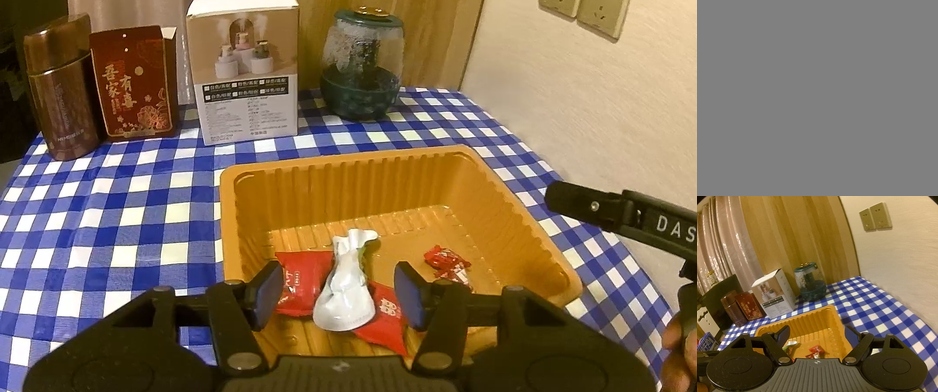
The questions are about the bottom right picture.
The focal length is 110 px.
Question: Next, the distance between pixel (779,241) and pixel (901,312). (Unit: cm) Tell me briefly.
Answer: Between pixel (779,241) and pixel (901,312), the distance is 59.0 cm.

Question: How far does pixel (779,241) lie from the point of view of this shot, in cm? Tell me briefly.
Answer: From the lens, pixel (779,241) is about 47.8 cm away.

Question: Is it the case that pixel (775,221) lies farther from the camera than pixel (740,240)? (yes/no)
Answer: No.

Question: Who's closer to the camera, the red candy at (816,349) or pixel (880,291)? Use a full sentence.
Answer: Looking at the red candy at (816,349) and pixel (880,291), what sits nearer the lens is the red candy at (816,349).

